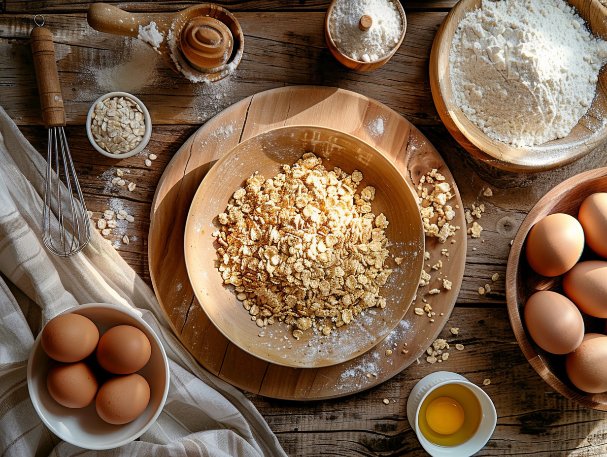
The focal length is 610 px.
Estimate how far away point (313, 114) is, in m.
0.653
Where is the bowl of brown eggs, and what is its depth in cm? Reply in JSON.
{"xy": [97, 375], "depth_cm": 59.2}
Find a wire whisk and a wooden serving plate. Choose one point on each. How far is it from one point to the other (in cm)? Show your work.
Wire whisk: at (59, 158), depth ~ 66.5 cm
Wooden serving plate: at (187, 185), depth ~ 64.2 cm
Difference in the image plane ~ 14.7 cm
Depth difference = 66.5 - 64.2 = 2.3 cm
Straight-line distance = sqrt(difference in the image plane**2 + depth difference**2) = sqrt(14.7**2 + 2.3**2) = 14.9 cm
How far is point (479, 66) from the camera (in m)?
0.644
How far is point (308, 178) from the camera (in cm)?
63.5
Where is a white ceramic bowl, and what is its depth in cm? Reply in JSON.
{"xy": [88, 417], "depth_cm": 59.0}
